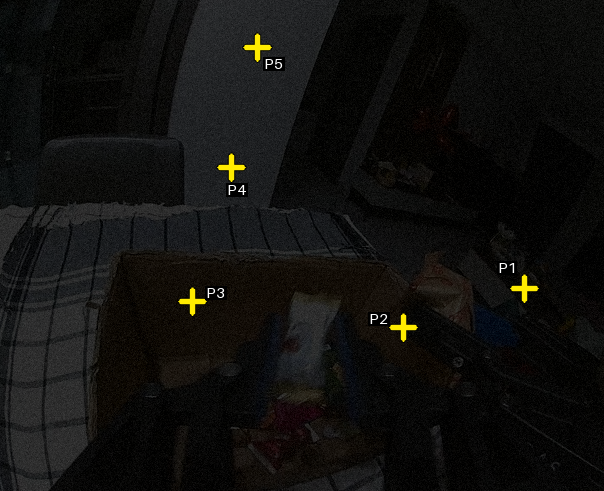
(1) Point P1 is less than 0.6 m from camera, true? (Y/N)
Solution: N
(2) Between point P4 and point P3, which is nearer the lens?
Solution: point P3
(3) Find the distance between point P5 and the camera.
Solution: approximately 0.900 m
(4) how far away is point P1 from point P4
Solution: approximately 2.189 m
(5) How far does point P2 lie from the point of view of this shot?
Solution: approximately 0.118 m
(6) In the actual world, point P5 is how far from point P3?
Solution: approximately 1.155 m
